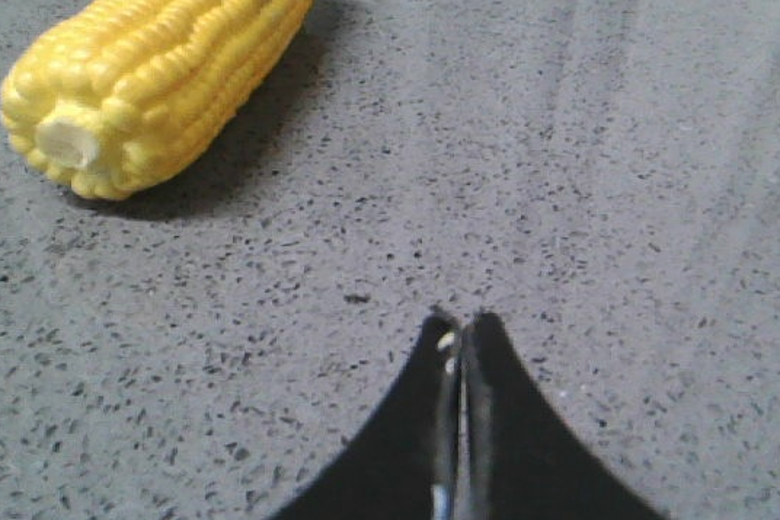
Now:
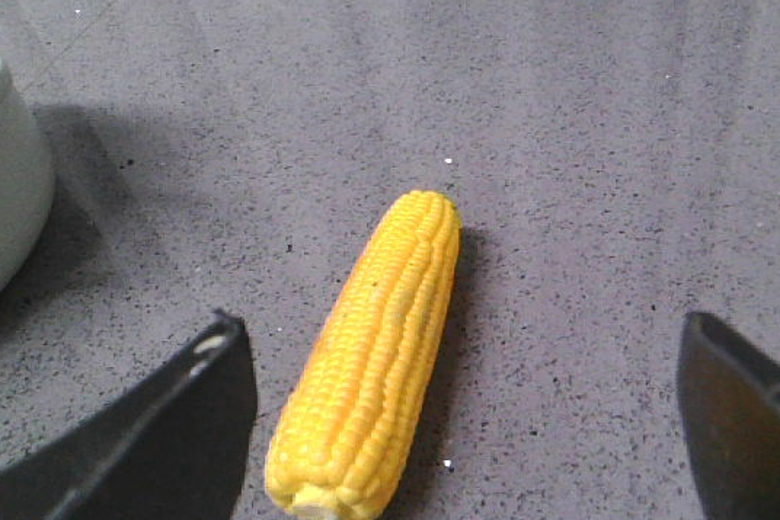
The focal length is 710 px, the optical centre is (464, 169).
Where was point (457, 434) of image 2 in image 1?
[289, 145]
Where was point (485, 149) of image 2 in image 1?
out of view
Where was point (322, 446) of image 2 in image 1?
[88, 43]
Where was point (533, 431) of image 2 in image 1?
[386, 150]
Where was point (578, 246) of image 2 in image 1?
[462, 23]
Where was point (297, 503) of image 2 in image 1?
[44, 124]
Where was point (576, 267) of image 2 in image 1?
[458, 37]
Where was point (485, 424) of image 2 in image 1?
[326, 140]
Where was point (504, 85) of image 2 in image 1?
out of view
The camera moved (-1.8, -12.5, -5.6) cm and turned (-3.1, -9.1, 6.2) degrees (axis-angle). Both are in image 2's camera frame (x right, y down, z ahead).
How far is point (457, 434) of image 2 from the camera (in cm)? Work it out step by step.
Same point in image 1: (289, 145)
Lens distortion: small
Corrected for the turn = (289, 145) rotated by (3.1, 9.1, -6.2) degrees = (401, 120)
Shift in y = 120 - 434 = -314 px
Pixels from centre = 120 - 169 = -49 px
Depth = (focal length * move down - pixels from centre * move ahead) / shift = (710 * (-12.5) - (-49) * (-5.6)) / (-314) = (-8875 - 274.4) / (-314) = -9149.4 / (-314) = 29.1 cm
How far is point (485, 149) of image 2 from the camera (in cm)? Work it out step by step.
Same point in image 1: out of view, so can't triangulate
Depth ≈ 44.0 cm
